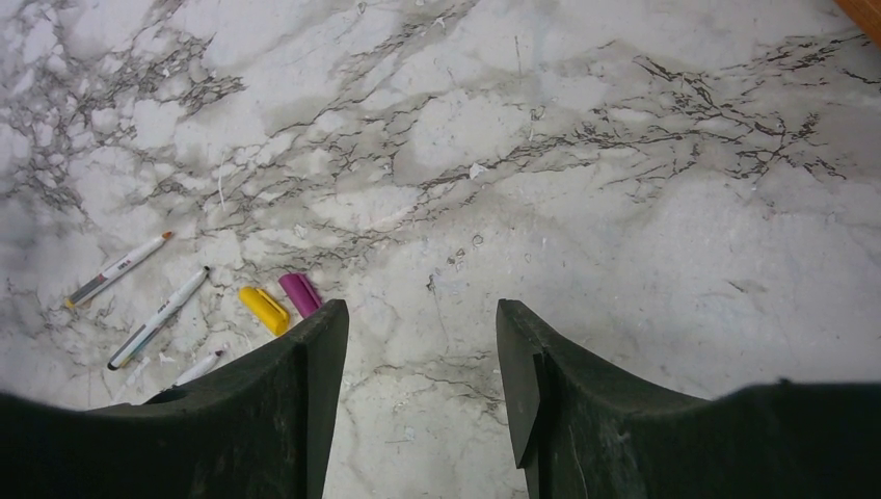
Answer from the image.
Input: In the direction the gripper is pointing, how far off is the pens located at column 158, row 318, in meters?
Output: I'd say 0.093 meters.
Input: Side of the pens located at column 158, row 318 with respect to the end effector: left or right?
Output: The answer is left.
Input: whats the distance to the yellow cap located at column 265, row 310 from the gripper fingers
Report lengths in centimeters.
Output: That's about 17.4 centimeters.
